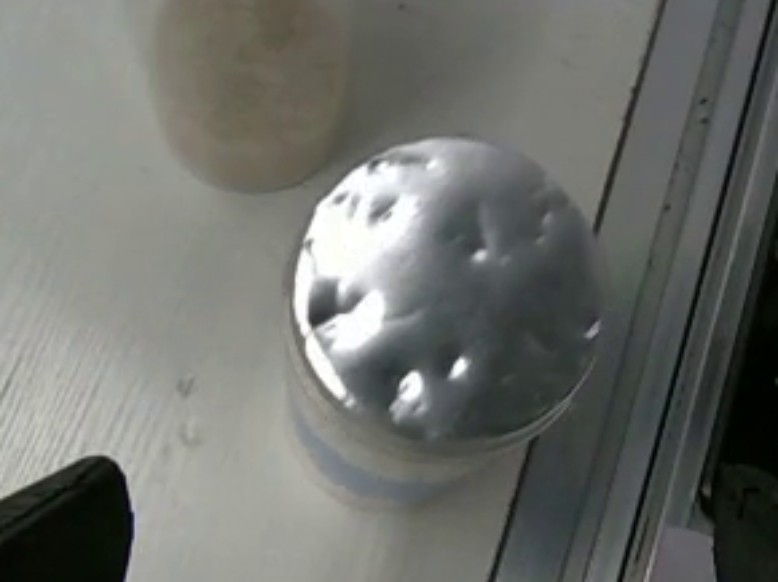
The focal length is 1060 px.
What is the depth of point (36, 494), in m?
0.127
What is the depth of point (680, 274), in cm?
35.6
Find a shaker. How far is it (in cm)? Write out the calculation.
Pixel: (441, 291)
Endpoints: (287, 326), (598, 315)
Apparent size = √((598 - 287)² + (326 - 315)²) = 311 px
Actual size ≈ 5.5 cm
Depth = focal length · actual size / apparent size = 1060 · 5.5 / 311 = 18.7 cm
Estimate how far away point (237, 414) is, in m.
0.322
